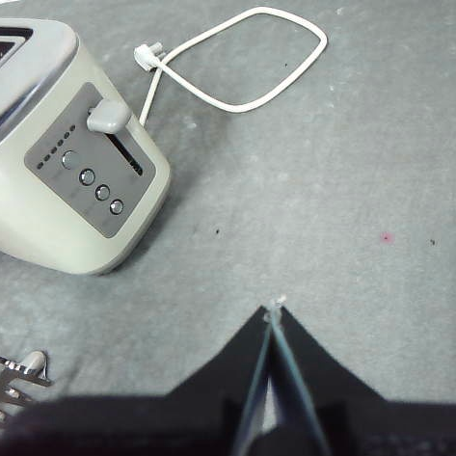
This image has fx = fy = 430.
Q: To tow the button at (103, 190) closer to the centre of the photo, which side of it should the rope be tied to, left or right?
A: right
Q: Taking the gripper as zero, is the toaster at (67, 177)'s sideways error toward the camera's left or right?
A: left
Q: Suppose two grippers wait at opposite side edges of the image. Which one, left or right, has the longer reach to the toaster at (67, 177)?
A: right
